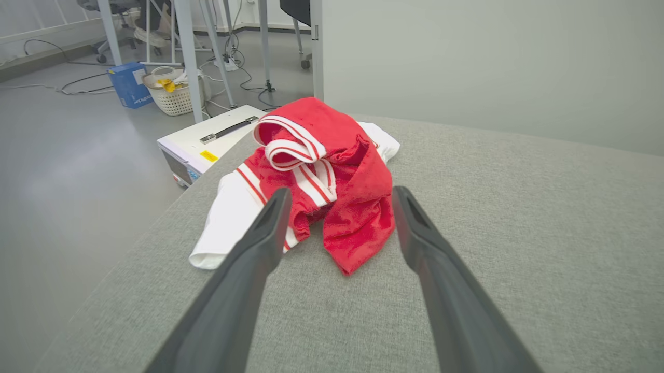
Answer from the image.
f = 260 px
Report the depth value at the small blue box at column 127, row 83. [inches]
Approximately 43.0in.

Which lies at the greater depth: the white basket at column 176, row 96 or the spot at pixel column 439, row 56?
The white basket at column 176, row 96.

what is distance of the spot at pixel column 509, row 204 to the camera
[inches]
Approximately 10.1in.

What's farther from the viewpoint: the spot at pixel column 252, row 53 or the spot at pixel column 64, row 179?
The spot at pixel column 252, row 53.

Is the spot at pixel column 258, row 70 in front of the spot at pixel column 436, row 182, as seen from the camera?
No.

the spot at pixel column 77, row 266 further than 11in from cam
Yes.

